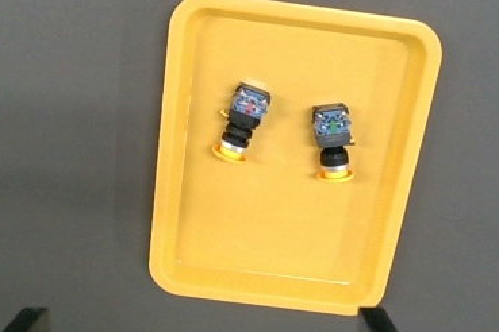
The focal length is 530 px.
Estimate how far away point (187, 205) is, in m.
0.588
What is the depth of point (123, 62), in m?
0.544
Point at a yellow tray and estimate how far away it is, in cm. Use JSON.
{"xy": [253, 231], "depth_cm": 59.5}
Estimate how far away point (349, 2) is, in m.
0.516
